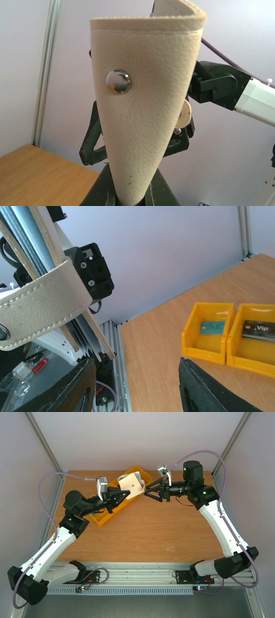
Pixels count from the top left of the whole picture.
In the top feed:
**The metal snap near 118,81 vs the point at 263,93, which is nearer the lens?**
the metal snap near 118,81

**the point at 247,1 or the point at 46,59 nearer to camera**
the point at 247,1

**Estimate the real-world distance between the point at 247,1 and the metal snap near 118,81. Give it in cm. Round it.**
Close to 73 cm.

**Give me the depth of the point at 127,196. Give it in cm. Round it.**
Estimated at 6 cm.

